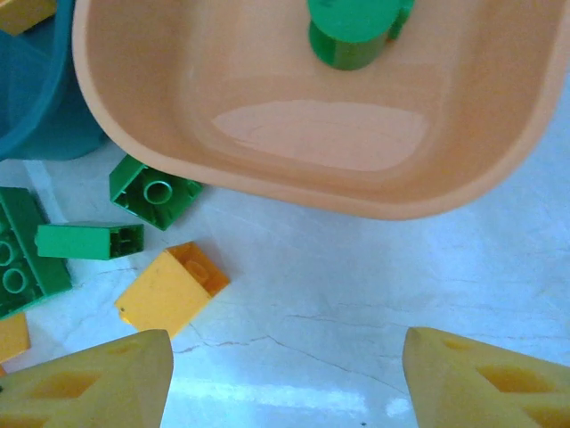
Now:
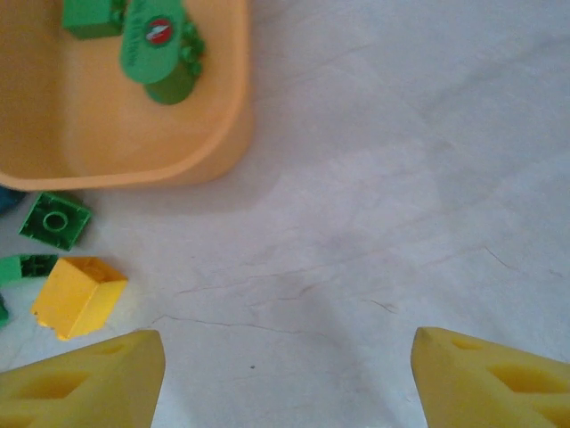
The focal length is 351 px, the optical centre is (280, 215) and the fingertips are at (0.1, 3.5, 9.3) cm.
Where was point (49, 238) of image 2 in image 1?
[145, 212]
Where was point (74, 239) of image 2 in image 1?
[174, 217]
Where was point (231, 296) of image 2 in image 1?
[358, 338]
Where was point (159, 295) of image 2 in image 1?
[267, 311]
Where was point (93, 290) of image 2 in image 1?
[196, 297]
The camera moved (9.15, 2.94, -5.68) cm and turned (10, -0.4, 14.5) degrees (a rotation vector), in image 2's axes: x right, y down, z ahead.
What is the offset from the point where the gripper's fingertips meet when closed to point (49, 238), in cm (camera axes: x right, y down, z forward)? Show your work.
In image 1: (145, 212)
Lens distortion: small
Corrected for the turn = (145, 212) rotated by (-10, 0.4, -14.5) degrees = (156, 308)
Parallax in x = 156 − 49 = 107 px
Pixels from centre = 156 − 280 = -124 px
Depth = (focal length × move right − pixels from centre × move ahead) ÷ parallax = (351 × 9.15 − (-124) × (-5.68)) ÷ 107 = (3211.65 − 704.32) ÷ 107 = 2507.33 ÷ 107 = 23.4 cm
Right of the camera ≈ -15.6 cm
Down from the camera ≈ 1.6 cm
Offset = (right, down, depth) − fingertips = (-15.6, 1.6, 23.4) − (0.1, 3.5, 9.3) = (-15.7, -1.9, 14.1) cm
Would closing now pinch that exact spot? no
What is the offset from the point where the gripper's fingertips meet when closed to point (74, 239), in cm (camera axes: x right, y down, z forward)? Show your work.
In image 1: (174, 217)
Lens distortion: small
Corrected for the turn = (174, 217) rotated by (-10, 0.4, -14.5) degrees = (186, 305)
Parallax in x = 186 − 74 = 112 px
Pixels from centre = 186 − 280 = -94 px
Depth = (focal length × move right − pixels from centre × move ahead) ÷ parallax = (351 × 9.15 − (-94) × (-5.68)) ÷ 112 = (3211.65 − 533.92) ÷ 112 = 2677.73 ÷ 112 = 23.9 cm
Right of the camera ≈ -14.2 cm
Down from the camera ≈ 1.7 cm
Offset = (right, down, depth) − fingertips = (-14.2, 1.7, 23.9) − (0.1, 3.5, 9.3) = (-14.3, -1.8, 14.6) cm
Would closing now pinch that exact spot? no
